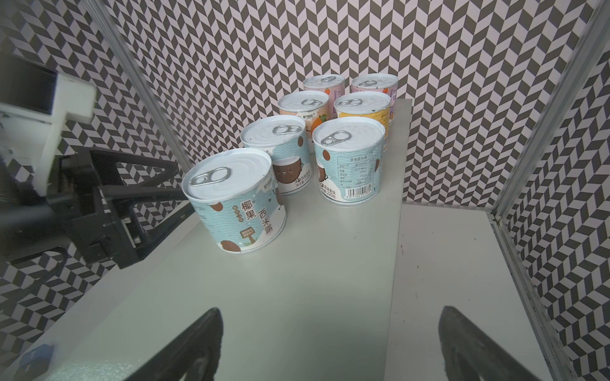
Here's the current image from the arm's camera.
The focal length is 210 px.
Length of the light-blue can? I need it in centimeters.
9.7 centimetres
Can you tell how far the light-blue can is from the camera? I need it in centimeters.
16.5 centimetres
